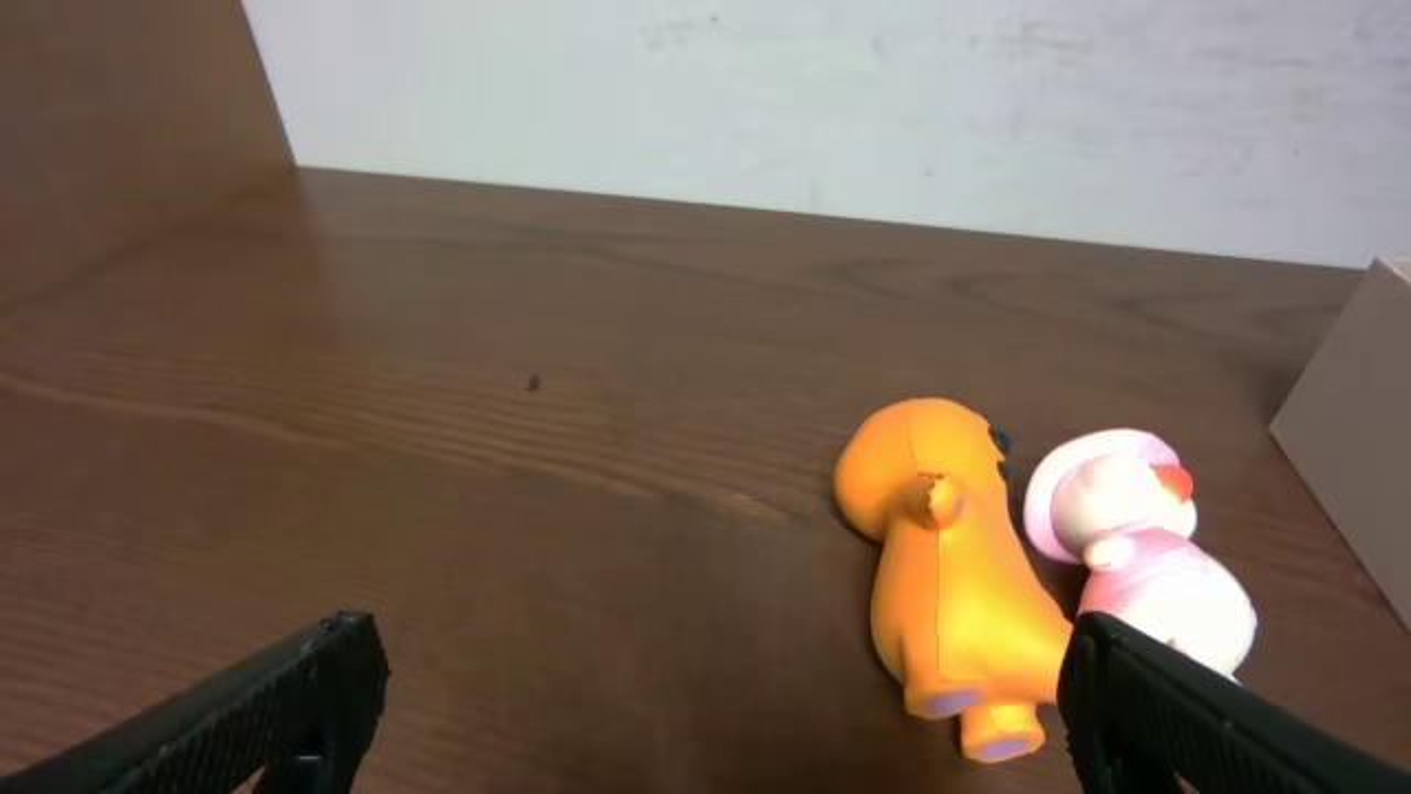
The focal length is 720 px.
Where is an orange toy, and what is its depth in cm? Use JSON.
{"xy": [973, 629], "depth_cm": 22.4}
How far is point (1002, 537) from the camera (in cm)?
25.1
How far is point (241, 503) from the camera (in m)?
0.328
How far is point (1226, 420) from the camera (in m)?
0.391
